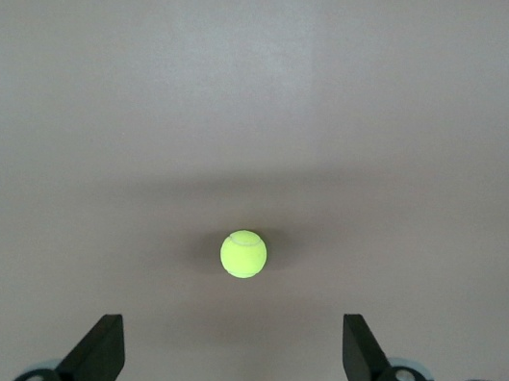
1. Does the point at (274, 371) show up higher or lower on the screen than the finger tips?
Lower.
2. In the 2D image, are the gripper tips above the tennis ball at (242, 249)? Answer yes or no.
No.
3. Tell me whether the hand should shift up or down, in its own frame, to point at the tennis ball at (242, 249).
Down.
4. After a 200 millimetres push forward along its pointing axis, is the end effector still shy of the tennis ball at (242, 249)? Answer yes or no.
Yes.
